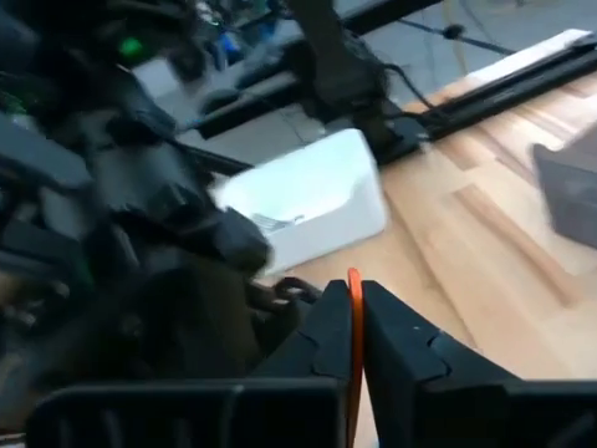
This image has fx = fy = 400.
| pixel <422, 189> depth from viewpoint | 49 cm |
| pixel <429, 376> range from camera | 6 cm |
| range to pixel <479, 45> | 296 cm |
| depth order pixel <585, 296> vs pixel <418, 355> - farther | pixel <585, 296> |
| pixel <260, 153> compared to pixel <152, 335>, nearer | pixel <152, 335> |
| pixel <422, 189> distance from pixel <585, 296> | 23 cm |
| range pixel <260, 153> to pixel <418, 355> | 100 cm |
| measured distance pixel <429, 376> to pixel <152, 335> | 8 cm |
